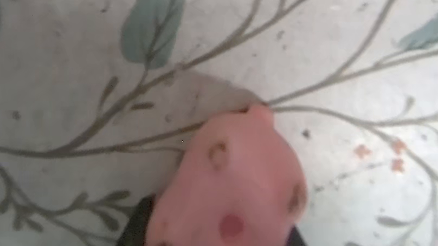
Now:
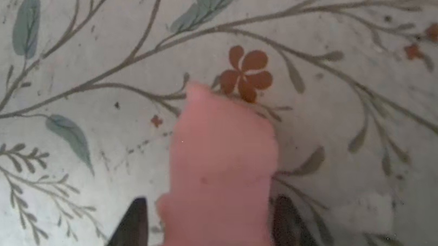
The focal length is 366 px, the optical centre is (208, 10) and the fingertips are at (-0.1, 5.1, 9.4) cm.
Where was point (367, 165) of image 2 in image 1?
out of view
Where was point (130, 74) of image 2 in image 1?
[332, 96]
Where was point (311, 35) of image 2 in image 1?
out of view
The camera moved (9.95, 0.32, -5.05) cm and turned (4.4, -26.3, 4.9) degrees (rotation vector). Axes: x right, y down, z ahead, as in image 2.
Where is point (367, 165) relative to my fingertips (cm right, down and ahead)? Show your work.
Same point in image 1: out of view, so can't triangulate
Depth ≈ 9.1 cm
Right of the camera ≈ 4.0 cm
Down from the camera ≈ 3.6 cm
From the fingertips = (right, down, depth) - fingertips = (4.0, 3.6, 9.1) - (-0.1, 5.1, 9.4) = (4.1, -1.5, -0.3) cm
Would the fingertips close on that exact spot? maybe
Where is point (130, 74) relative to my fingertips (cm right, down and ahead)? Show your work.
Same point in image 1: (332, 96)
Lens distortion: small
With the camera's turn undone = (332, 96) rotated by (-4.4, 26.3, -4.9) degrees = (594, 139)
Shift in x = 594 - 130 = 464 px
Pixels from centre = 594 - 208 = 386 px
Depth = (focal length · move right - pixels from centre · move ahead) / shift = (366 · 9.95 - 386 · (-5.05)) / 464 = (3641.7 - (-1949.3)) / 464 = 5591 / 464 = 12.0 cm
Right of the camera = (x - centre x) · depth / focal length = (130 - 208) · 12.0 / 366 = -2.6 cm
Down from the camera = (y - centre y) · depth / focal length = (74 - 10) · 12.0 / 366 = 2.1 cm
From the fingertips = (right, down, depth) - fingertips = (-2.6, 2.1, 12.0) - (-0.1, 5.1, 9.4) = (-2.5, -3.0, 2.6) cm
Would the fingertips close on that exact spot? no
